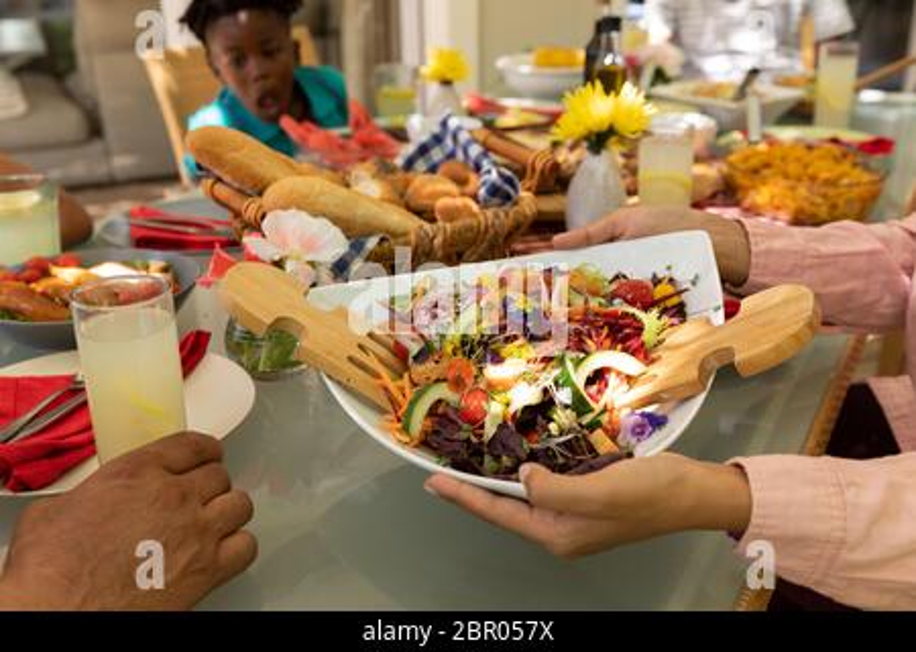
Q: what depth is the white salad bowl at (611, 261) at
I need it in inches. Round it. Tell me briefly.
A: The white salad bowl at (611, 261) is at a depth of 47 in.
Q: what depth is the glass of lemonade at (129, 361) at
I need it in inches. Round it. Tell me briefly.
A: The glass of lemonade at (129, 361) is at a depth of 39 in.
Q: what depth is the wooden salad server at (729, 345) at
I need it in inches. Round it. Tell me briefly.
A: The wooden salad server at (729, 345) is at a depth of 39 in.
Q: Could you tell me the width of the glass of lemonade at (129, 361), in inches? Round it. Tell me briefly.
A: The glass of lemonade at (129, 361) measures 3 in across.
